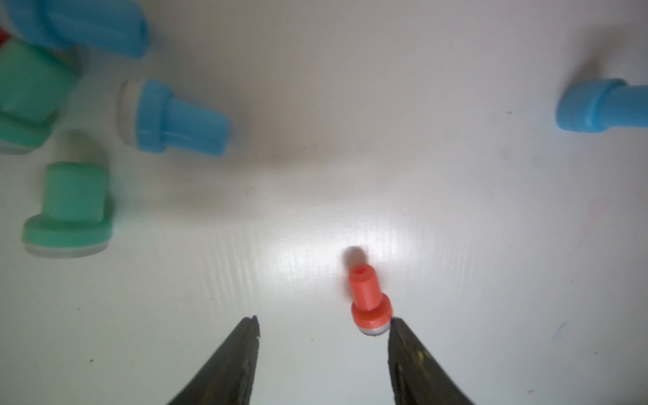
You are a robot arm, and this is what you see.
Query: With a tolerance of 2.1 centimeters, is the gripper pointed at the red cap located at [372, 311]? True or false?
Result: false
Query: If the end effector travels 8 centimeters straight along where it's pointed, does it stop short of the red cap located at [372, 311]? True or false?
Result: false
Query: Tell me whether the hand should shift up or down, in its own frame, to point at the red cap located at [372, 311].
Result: down
